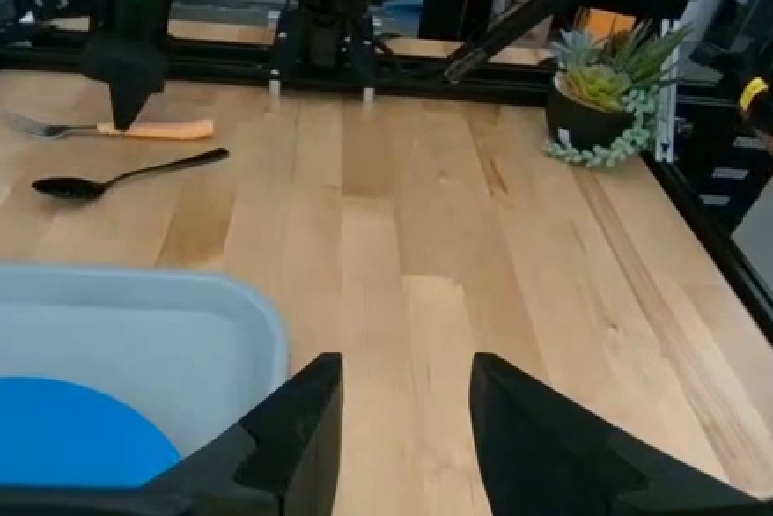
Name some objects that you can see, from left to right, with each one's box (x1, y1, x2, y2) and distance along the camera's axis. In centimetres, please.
black spoon: [32, 148, 229, 201], 47.7 cm
potted succulent plant: [546, 23, 688, 167], 58.3 cm

